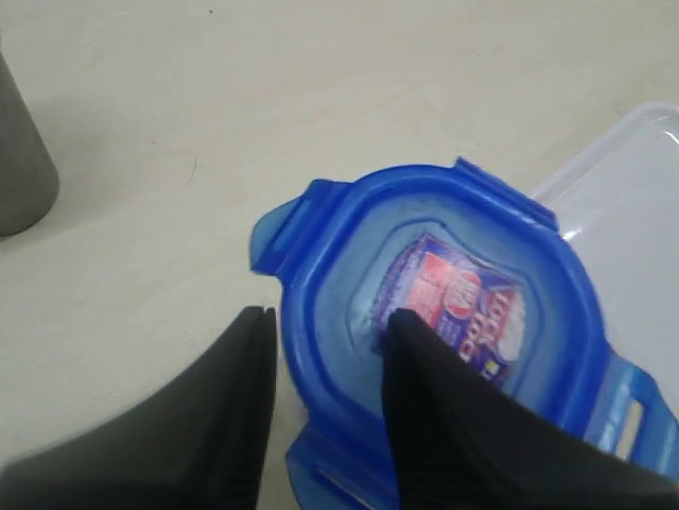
**Tell me the distance from the camera to the spot at pixel <148, 143>.
(A) 34 cm (B) 22 cm**
A

**What is the distance between the camera and the spot at pixel <85, 403>?
(A) 28 cm (B) 57 cm (C) 13 cm**
A

**i need the depth for the cup at <19, 159>
(A) 25 cm (B) 16 cm**
A

